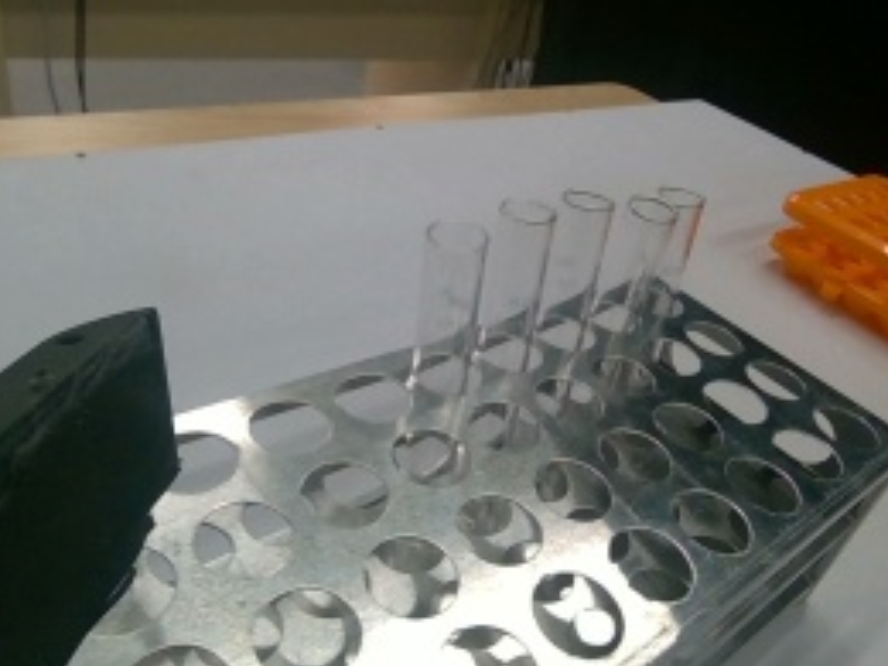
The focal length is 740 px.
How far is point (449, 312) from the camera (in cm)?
18.6
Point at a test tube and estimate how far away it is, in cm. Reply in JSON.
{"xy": [455, 244], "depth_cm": 17.7}
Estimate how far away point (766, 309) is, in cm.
42.6
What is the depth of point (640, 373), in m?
0.217
